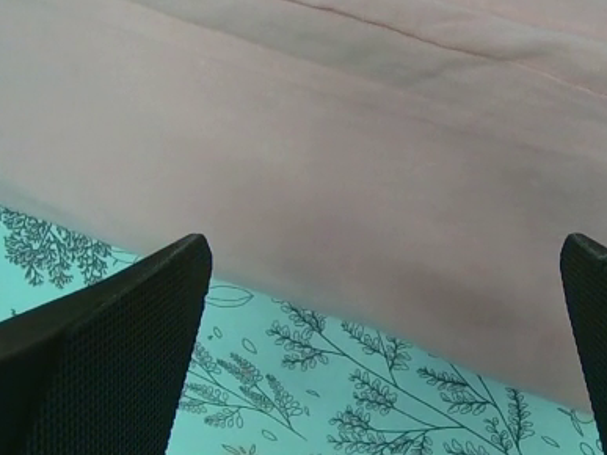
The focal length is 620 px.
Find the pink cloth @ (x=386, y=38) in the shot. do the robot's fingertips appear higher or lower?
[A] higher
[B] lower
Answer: [B]
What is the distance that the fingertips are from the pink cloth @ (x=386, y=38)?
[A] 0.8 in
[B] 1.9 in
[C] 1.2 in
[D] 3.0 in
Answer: [D]
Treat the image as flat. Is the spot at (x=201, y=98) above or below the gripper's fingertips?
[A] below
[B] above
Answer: [B]
